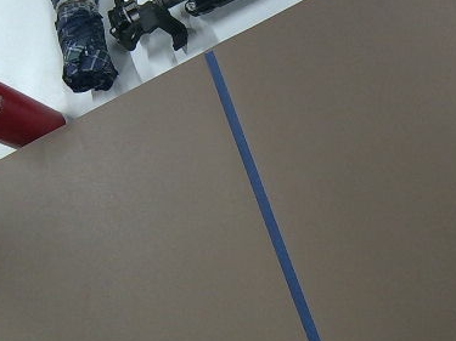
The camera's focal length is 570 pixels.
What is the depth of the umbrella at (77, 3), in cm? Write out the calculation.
Actual size ≈ 5.0 cm
Edge pixels: (55, 7), (97, 0)
Apparent size = √((97 − 55)² + (7 − 0)²) = 43 px
Depth = focal length × actual size ÷ apparent size = 570 × 5.0 ÷ 43 = 66.3 cm
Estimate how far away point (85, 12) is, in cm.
68.4
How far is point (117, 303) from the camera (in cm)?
53.7
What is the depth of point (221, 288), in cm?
51.1
